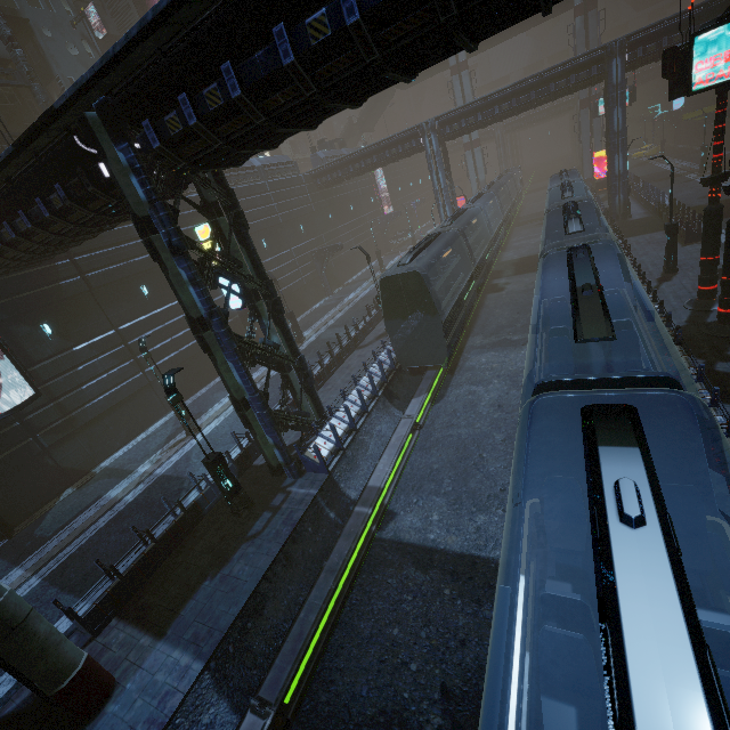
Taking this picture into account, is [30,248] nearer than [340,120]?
Yes

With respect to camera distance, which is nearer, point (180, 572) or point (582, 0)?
point (180, 572)

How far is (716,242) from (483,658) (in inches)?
653

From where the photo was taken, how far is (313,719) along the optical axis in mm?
7805

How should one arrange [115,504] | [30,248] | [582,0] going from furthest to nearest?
[582,0]
[115,504]
[30,248]

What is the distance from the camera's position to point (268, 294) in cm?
1282

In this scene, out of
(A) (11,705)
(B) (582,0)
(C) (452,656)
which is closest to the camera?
(C) (452,656)

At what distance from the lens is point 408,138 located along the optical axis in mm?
32875

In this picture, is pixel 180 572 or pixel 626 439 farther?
pixel 180 572

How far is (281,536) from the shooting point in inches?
440

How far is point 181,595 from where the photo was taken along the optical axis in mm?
10359

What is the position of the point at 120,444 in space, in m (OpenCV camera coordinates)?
(-13.93, 4.51, 20.78)

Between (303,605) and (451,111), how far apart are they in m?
36.2

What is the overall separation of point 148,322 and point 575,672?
82.1ft

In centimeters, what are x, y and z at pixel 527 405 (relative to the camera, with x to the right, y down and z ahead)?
(656, 163, 1473)

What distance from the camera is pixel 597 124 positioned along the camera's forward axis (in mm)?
44719

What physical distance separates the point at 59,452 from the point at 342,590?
671 inches

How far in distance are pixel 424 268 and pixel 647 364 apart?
1248 cm

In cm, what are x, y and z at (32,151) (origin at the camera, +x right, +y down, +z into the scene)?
(-927, -596, 1018)

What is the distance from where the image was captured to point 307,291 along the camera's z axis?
36656 mm

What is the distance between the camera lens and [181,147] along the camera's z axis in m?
8.84

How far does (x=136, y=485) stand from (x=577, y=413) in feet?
59.6

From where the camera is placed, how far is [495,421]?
14469 millimetres
